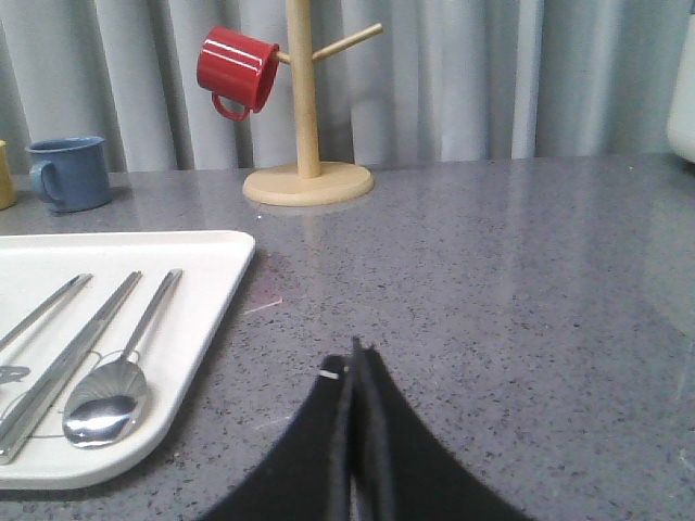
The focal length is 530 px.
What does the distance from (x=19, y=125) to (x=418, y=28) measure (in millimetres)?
532

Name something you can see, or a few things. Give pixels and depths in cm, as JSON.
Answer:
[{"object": "tray", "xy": [206, 288], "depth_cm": 37.8}, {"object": "spoon", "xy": [108, 397], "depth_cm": 25.7}]

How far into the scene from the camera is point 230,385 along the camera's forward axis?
27.7 centimetres

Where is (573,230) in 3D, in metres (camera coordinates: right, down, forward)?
(0.193, -0.015, 0.452)

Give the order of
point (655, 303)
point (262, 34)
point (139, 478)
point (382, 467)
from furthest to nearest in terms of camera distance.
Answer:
point (262, 34) → point (655, 303) → point (139, 478) → point (382, 467)

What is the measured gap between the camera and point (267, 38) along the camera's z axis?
0.636 m

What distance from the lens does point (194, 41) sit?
64.4 centimetres

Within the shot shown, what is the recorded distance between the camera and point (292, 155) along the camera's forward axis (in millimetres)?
690

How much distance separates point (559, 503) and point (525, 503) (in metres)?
0.013

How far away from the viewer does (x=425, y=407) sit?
25.3 centimetres

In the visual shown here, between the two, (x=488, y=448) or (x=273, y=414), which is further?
(x=273, y=414)

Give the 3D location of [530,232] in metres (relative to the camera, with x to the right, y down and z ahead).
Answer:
(0.158, -0.013, 0.454)

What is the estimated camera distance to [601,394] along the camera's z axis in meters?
0.257

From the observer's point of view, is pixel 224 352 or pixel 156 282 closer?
pixel 224 352

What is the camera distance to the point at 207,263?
419 mm

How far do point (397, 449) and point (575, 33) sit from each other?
68.4 centimetres

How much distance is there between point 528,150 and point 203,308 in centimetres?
49.3

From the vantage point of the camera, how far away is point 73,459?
23.2cm
